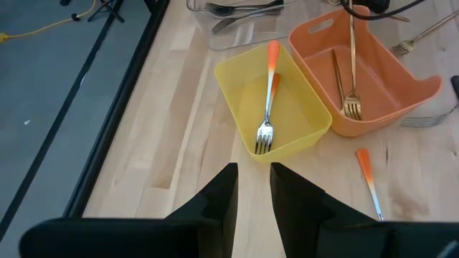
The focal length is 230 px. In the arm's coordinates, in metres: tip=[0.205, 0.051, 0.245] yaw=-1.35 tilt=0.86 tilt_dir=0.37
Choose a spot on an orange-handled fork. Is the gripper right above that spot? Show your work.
Orange-handled fork: pixel (269, 94)
Going straight down, the gripper lands at: (270, 228)
Gap right in the image: about 0.016 m
Gap up in the image: about 0.201 m
Image right, in the arm's axes = (cos(yaw), sin(yaw)) = (cos(-1.35), sin(-1.35)) = (0.219, -0.976)
Image up, in the arm's axes = (-sin(yaw), cos(yaw)) = (0.976, 0.219)
Move = gap right * image right + gap up * image up = 0.016 * (0.219, -0.976) + 0.201 * (0.976, 0.219) = (0.200, 0.028) m
Target = tip + move = (0.205, 0.051) + (0.200, 0.028) = (0.405, 0.079) m
Distance to move = sqrt(0.200^2 + 0.028^2) = 0.202 m
Lined up (within 0.02 m)? 0.202 >= 0.02, so no
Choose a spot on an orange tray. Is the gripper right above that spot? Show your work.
Orange tray: pixel (387, 94)
Going straight down, the gripper lands at: (270, 228)
Gap right in the image: about 0.212 m
Gap up in the image: about 0.204 m
Image right, in the arm's axes = (cos(yaw), sin(yaw)) = (cos(-1.35), sin(-1.35)) = (0.219, -0.976)
Image up, in the arm's axes = (-sin(yaw), cos(yaw)) = (0.976, 0.219)
Move = gap right * image right + gap up * image up = 0.212 * (0.219, -0.976) + 0.204 * (0.976, 0.219) = (0.246, -0.162) m
Target = tip + move = (0.205, 0.051) + (0.246, -0.162) = (0.451, -0.111) m
Distance to move = sqrt(0.246^2 + (-0.162)^2) = 0.295 m
Lined up (within 0.02 m)? 0.295 >= 0.02, so no
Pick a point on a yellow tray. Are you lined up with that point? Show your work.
Yellow tray: pixel (244, 94)
Going straight down, the gripper lands at: (270, 228)
Gap right in the image: about -0.031 m
Gap up in the image: about 0.237 m
Image right, in the arm's axes = (cos(yaw), sin(yaw)) = (cos(-1.35), sin(-1.35)) = (0.219, -0.976)
Image up, in the arm's axes = (-sin(yaw), cos(yaw)) = (0.976, 0.219)
Move = gap right * image right + gap up * image up = -0.031 * (0.219, -0.976) + 0.237 * (0.976, 0.219) = (0.225, 0.082) m
Target = tip + move = (0.205, 0.051) + (0.225, 0.082) = (0.430, 0.133) m
Distance to move = sqrt(0.225^2 + 0.082^2) = 0.239 m
Lined up (within 0.02 m)? 0.239 >= 0.02, so no
